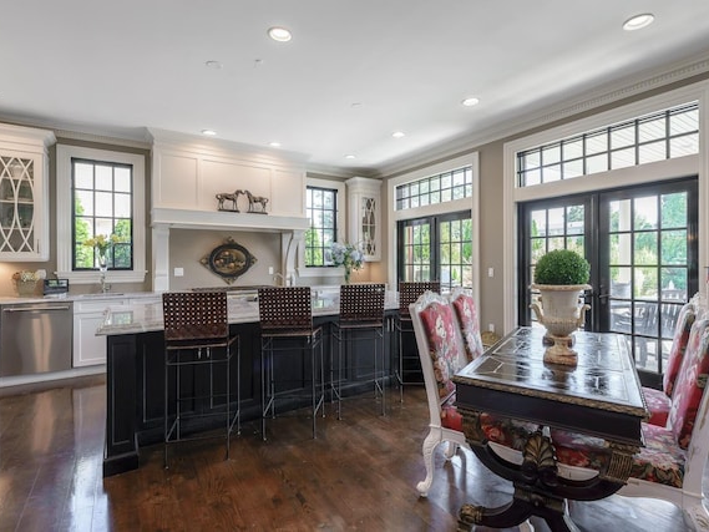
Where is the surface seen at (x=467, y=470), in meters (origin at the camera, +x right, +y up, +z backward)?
(0.71, -1.27, -2.40)

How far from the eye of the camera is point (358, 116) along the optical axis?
15.3ft

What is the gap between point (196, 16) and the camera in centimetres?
277

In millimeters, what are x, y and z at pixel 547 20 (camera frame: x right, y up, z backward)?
(1382, 1753, -2724)

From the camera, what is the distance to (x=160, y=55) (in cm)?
330

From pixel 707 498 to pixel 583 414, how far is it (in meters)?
1.43

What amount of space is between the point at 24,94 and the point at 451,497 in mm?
5323

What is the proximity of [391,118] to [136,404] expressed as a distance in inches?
153

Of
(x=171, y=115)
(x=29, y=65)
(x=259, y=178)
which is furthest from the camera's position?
(x=259, y=178)

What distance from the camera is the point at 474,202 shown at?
5.27 meters

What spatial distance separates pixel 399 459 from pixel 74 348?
4095 mm

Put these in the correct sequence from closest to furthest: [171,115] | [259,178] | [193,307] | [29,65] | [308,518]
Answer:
[308,518] → [193,307] → [29,65] → [171,115] → [259,178]

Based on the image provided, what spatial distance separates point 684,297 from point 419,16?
326 centimetres

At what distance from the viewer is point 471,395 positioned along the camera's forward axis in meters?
1.61

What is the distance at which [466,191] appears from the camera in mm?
5515

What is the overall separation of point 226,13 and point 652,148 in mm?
3817

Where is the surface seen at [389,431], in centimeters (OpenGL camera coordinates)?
(27, -128, -301)

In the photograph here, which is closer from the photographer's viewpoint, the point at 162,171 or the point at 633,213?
the point at 633,213

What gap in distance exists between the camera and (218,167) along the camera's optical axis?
18.6 feet

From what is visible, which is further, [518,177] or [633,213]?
[518,177]

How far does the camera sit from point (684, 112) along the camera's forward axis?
3.33m

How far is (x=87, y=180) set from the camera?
17.3 ft
